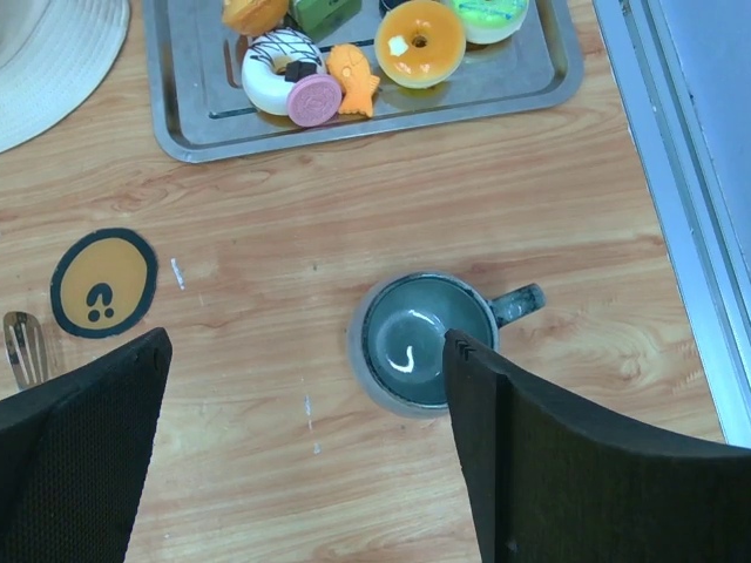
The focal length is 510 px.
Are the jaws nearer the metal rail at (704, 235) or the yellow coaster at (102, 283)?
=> the yellow coaster
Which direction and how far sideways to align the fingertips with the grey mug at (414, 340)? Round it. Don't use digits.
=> right seven centimetres
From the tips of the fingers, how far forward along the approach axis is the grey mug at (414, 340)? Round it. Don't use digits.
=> twelve centimetres
